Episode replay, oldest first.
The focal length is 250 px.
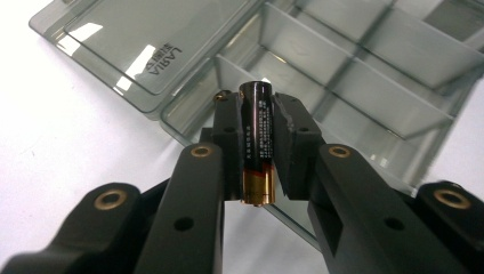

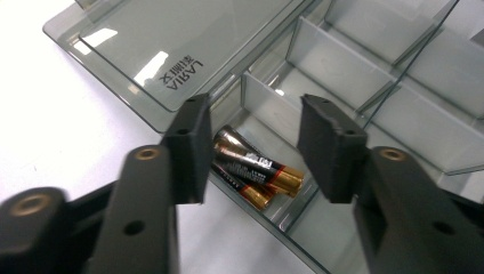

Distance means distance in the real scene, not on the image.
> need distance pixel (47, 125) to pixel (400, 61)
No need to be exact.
About 0.24 m.
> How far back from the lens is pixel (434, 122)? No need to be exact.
About 0.13 m.
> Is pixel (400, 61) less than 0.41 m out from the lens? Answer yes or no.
Yes.
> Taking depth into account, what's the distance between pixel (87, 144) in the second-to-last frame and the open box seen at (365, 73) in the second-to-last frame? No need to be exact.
About 0.19 m.
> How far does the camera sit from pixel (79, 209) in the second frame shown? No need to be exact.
About 0.07 m.
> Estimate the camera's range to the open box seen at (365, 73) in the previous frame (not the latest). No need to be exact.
About 0.15 m.
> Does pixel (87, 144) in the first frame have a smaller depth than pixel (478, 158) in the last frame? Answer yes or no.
No.
